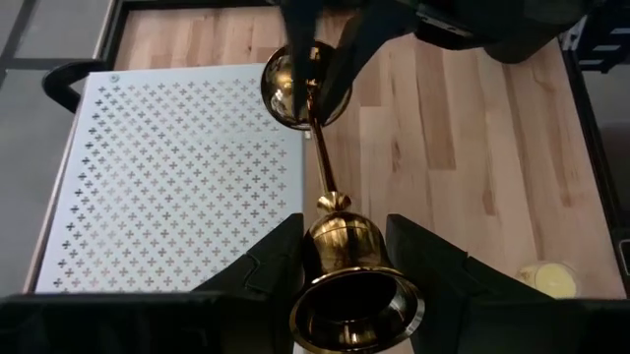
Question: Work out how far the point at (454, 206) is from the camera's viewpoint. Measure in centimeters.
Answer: 42.9 cm.

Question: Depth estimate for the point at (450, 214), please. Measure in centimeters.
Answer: 42.6 cm.

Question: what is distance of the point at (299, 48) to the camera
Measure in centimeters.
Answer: 17.2 cm.

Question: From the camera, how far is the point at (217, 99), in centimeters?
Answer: 31.9 cm.

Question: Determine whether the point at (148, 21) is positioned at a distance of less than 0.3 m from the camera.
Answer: Nope.

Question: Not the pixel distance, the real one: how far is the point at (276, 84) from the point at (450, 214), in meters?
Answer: 0.325 m.

